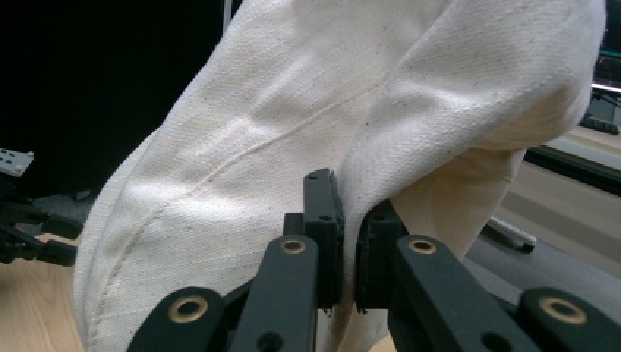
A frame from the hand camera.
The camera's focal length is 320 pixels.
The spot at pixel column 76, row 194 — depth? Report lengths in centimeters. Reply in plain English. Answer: I'd say 142.4 cm.
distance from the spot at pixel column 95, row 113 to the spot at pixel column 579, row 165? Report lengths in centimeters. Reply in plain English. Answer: Best guess: 167.5 cm.
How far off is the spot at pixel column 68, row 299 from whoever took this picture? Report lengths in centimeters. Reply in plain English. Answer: I'd say 37.8 cm.
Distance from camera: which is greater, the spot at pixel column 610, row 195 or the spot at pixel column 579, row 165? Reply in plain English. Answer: It would be the spot at pixel column 610, row 195.
